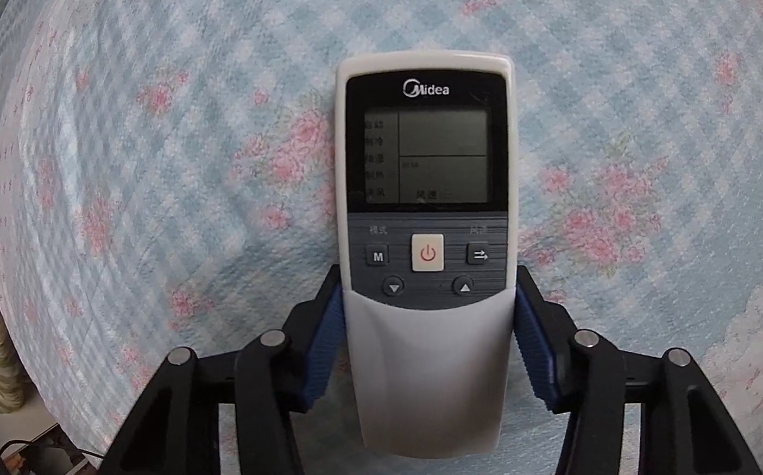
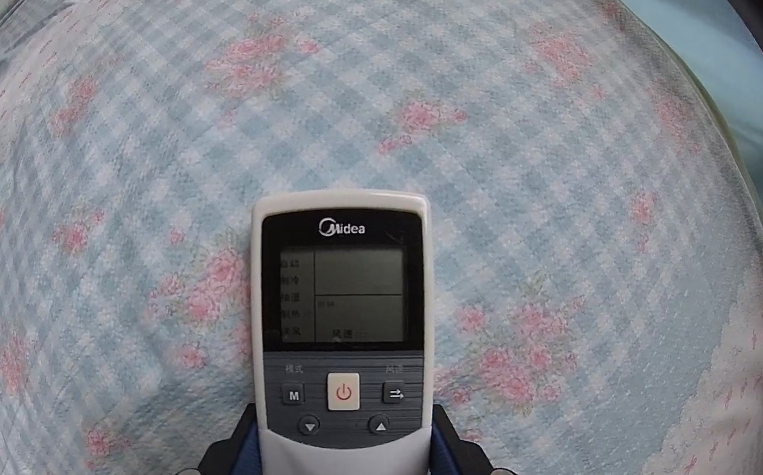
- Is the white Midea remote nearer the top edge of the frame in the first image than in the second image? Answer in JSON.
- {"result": "yes"}
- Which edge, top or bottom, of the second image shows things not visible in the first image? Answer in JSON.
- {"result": "top"}
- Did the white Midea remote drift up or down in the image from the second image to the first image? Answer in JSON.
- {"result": "up"}
